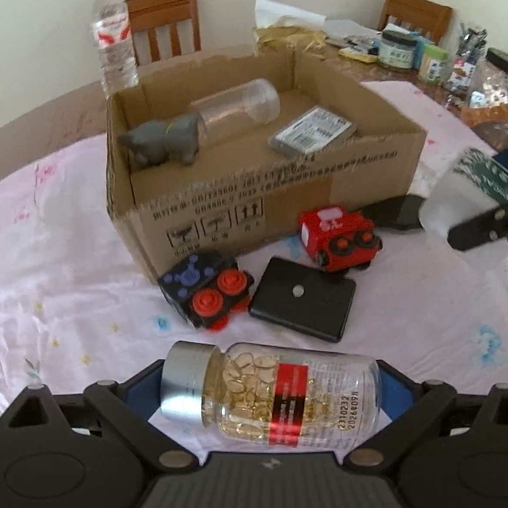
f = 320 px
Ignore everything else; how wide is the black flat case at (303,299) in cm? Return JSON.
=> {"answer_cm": 6.7}
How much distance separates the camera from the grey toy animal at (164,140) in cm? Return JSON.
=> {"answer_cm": 26.8}
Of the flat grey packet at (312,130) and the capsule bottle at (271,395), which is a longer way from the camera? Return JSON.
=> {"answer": "flat grey packet"}
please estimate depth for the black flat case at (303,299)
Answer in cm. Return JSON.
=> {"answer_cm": 22.4}
